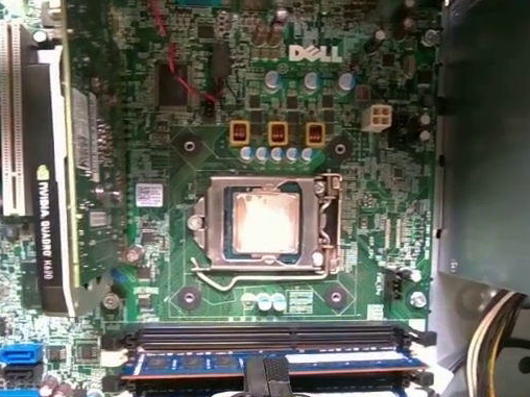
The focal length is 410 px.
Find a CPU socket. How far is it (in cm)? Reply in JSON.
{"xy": [261, 225], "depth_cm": 20.2}
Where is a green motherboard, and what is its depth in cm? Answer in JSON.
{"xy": [242, 176], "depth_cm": 20.2}
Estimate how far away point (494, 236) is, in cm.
17.9
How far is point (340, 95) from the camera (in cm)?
20.4
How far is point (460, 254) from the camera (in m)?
0.20
